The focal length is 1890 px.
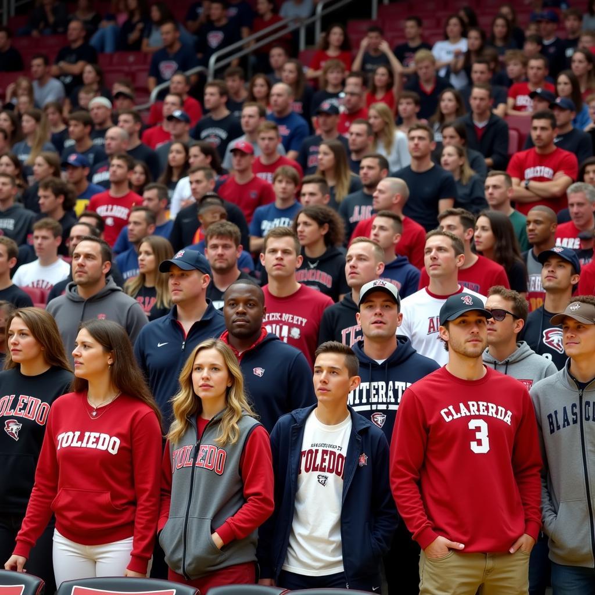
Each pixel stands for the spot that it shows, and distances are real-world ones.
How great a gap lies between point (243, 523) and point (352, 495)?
1.94 ft

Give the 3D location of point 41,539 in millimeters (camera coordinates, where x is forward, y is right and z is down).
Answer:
(9344, -1265, 1197)

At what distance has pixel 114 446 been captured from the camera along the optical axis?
346 inches

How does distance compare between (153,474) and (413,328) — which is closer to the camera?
(153,474)

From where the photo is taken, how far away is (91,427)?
8.92 m

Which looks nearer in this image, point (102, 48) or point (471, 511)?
point (471, 511)

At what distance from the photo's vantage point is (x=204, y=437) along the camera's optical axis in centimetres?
867

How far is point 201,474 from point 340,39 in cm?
1751

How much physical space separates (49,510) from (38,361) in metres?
1.09

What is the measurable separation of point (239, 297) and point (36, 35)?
22739 millimetres

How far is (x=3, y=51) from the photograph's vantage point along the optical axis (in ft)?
100.0

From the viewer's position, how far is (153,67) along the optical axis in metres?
27.5

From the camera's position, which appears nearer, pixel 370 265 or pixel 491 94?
pixel 370 265

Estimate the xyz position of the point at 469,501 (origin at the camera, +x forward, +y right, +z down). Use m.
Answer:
(8.14, 0.74, 0.88)

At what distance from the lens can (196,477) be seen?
8476 mm

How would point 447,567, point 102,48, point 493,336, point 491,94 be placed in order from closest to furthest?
point 447,567
point 493,336
point 491,94
point 102,48

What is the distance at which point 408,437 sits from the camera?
8.33m

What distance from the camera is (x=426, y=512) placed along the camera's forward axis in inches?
327

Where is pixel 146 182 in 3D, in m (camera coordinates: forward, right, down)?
(19.79, -1.59, -1.20)

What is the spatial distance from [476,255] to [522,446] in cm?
446

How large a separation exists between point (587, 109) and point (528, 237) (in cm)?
650

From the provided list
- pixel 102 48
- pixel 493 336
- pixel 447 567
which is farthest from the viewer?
pixel 102 48

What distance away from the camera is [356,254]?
11669 mm
